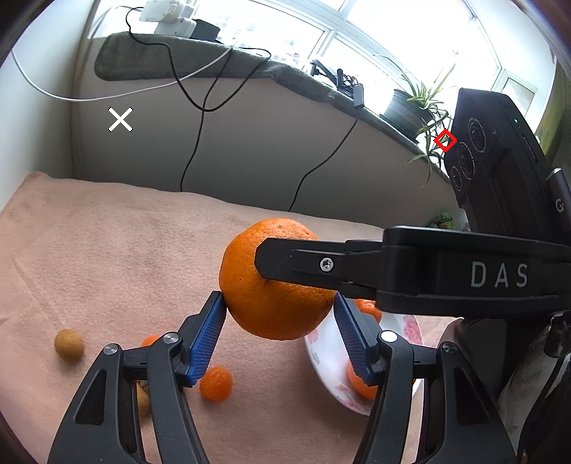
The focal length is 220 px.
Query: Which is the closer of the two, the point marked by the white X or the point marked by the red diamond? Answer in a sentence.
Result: Out of the point marked by the white X and the point marked by the red diamond, closest to the camera is the point marked by the white X.
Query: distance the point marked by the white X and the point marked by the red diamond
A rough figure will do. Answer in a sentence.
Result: The segment joining the point marked by the white X and the point marked by the red diamond has a length of 65 cm.
